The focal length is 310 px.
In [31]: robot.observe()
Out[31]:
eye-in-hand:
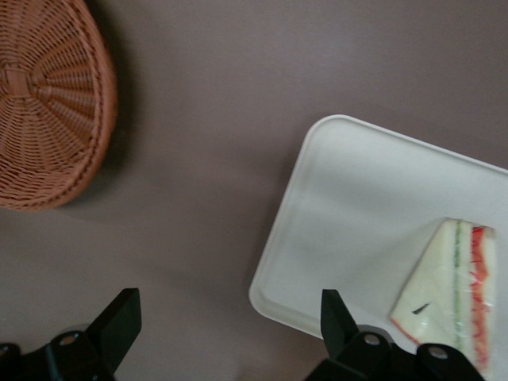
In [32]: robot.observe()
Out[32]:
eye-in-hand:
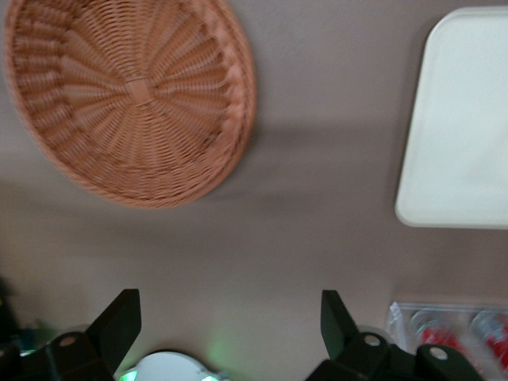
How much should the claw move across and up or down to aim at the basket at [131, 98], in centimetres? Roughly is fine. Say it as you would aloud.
left by fifteen centimetres and up by fourteen centimetres

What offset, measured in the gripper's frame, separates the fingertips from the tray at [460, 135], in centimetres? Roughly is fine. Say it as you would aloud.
right by twenty-eight centimetres, up by nine centimetres and forward by twenty-five centimetres

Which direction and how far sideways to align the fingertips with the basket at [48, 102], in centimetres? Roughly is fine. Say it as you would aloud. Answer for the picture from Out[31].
left by twenty-four centimetres

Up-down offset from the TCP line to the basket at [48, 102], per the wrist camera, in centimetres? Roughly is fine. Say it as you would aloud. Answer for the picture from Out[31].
up by thirteen centimetres

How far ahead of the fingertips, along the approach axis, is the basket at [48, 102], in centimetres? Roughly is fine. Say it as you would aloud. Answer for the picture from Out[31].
twenty-three centimetres

